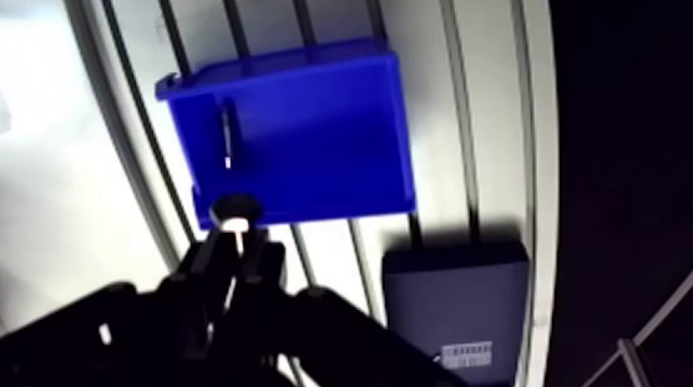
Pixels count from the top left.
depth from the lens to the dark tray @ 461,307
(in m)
0.426
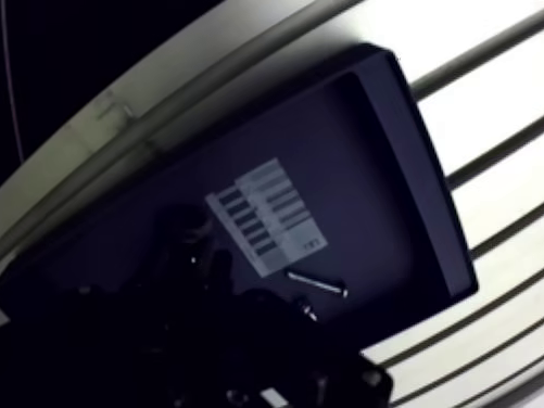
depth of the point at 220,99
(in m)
0.166
